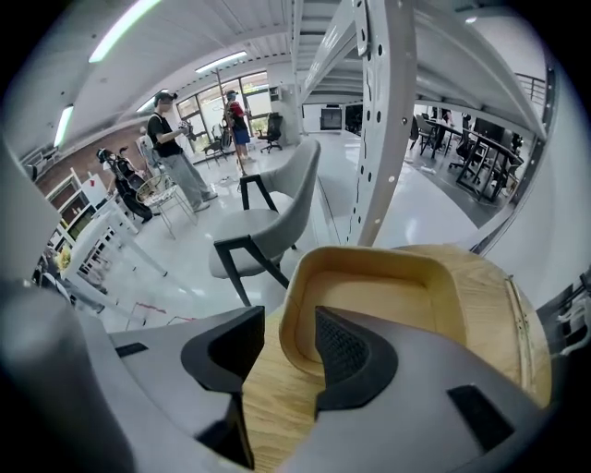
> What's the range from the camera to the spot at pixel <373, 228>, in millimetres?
167 mm
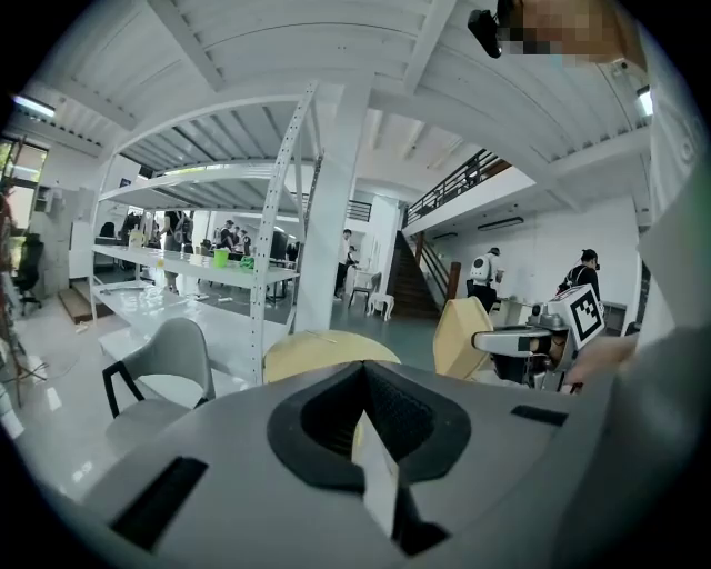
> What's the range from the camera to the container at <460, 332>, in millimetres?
231 mm
